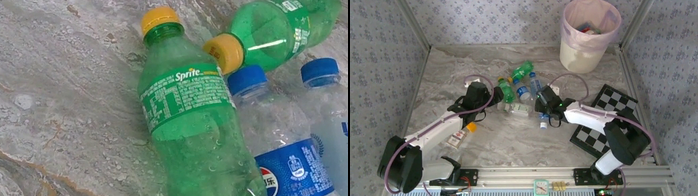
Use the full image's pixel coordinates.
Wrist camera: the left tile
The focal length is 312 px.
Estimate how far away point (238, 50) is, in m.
0.237
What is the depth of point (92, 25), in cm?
23.9
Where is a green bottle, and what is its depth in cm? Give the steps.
Location: (193, 141)
Endpoints: (148, 128), (231, 103)
Size in pixels = √((231 - 148)² + (128 - 103)²) = 87 px
Physical size ≈ 5.6 cm
Distance from the camera = focal length × physical size / size in pixels = 312 × 5.6 / 87 = 20.1 cm
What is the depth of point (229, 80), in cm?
26.0
